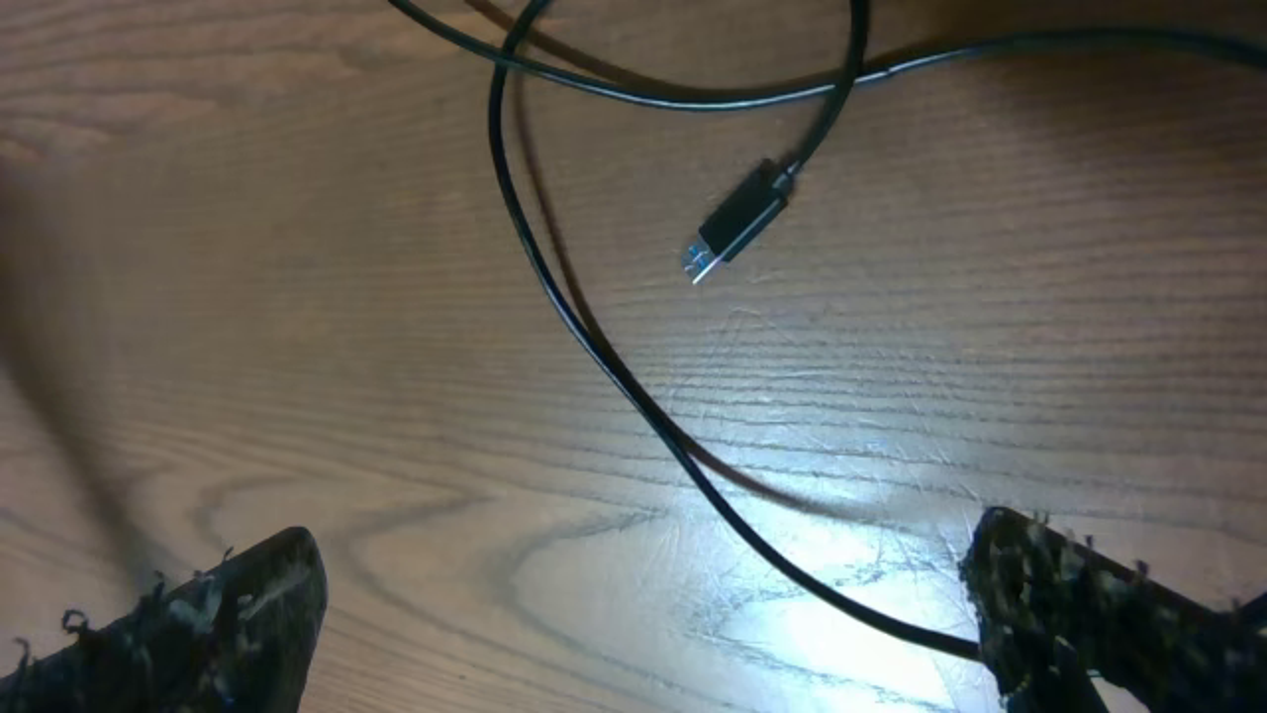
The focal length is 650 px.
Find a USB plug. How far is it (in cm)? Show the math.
Location: (755, 204)
Endpoints: (686, 271), (785, 172)
Apparent span = sqrt((785 - 686)^2 + (271 - 172)^2) = 140 px
Physical span ≈ 4.4 cm
Depth = focal length * physical span / apparent span = 650 * 4.4 / 140 = 20.4 cm
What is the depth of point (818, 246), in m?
0.202
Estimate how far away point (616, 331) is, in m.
0.236
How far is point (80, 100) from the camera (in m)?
0.334
